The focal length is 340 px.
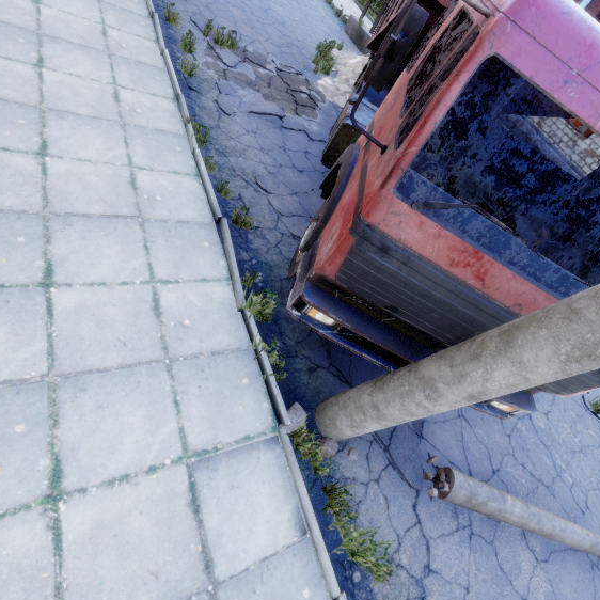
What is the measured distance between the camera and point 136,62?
20.7 feet

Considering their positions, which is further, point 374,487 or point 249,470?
point 374,487

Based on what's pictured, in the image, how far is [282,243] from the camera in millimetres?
5417

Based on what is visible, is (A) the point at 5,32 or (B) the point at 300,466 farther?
(A) the point at 5,32

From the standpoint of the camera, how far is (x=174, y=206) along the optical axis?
4824 millimetres

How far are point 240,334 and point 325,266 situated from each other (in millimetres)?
1784

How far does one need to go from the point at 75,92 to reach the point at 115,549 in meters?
6.03

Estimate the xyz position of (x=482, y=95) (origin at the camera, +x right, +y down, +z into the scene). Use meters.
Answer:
(3.74, -4.20, 7.02)

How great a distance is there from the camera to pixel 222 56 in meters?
7.91

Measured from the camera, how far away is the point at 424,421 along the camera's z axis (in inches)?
187

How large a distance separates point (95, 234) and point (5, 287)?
108 cm

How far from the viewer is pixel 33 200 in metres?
3.91

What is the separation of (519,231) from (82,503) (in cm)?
470

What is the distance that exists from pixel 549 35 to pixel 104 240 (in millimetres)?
4350

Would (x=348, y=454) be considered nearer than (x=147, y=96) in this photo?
Yes

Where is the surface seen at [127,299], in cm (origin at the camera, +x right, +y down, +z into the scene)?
(-191, -1, 378)

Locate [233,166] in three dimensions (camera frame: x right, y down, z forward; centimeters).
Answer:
(-116, -234, 594)

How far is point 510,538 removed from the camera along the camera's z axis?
14.3 ft

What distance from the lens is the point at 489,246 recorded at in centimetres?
253

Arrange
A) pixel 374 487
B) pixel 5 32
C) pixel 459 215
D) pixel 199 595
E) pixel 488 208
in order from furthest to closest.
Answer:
1. pixel 5 32
2. pixel 488 208
3. pixel 374 487
4. pixel 199 595
5. pixel 459 215

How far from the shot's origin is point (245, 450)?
11.3 ft

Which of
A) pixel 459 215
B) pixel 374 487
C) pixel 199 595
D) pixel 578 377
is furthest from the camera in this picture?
pixel 374 487

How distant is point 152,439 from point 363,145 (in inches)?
142
